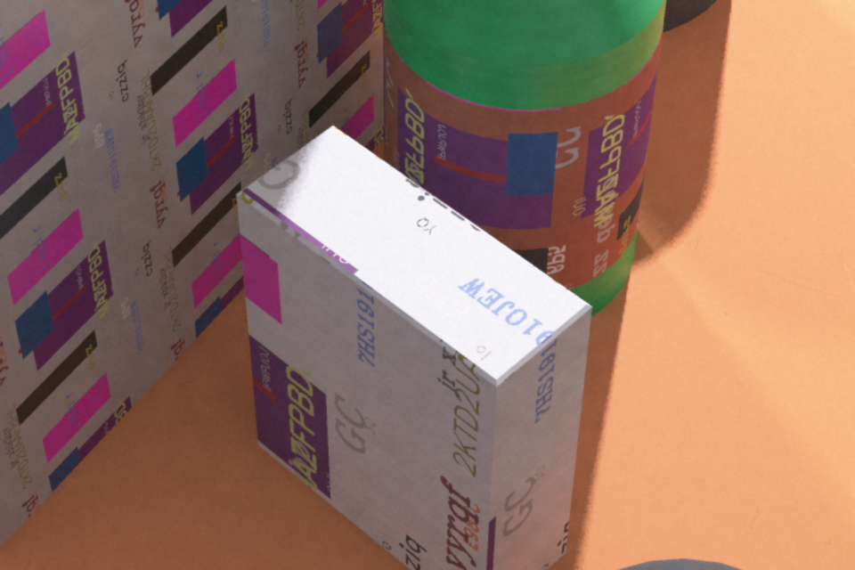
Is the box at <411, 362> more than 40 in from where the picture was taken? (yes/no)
No
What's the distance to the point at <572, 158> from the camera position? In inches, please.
18.0 in
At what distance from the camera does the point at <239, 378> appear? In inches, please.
19.3 in
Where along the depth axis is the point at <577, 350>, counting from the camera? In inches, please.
15.8 in
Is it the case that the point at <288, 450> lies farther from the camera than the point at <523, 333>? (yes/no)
Yes
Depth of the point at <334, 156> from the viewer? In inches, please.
16.5 in
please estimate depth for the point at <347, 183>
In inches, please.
16.3 in
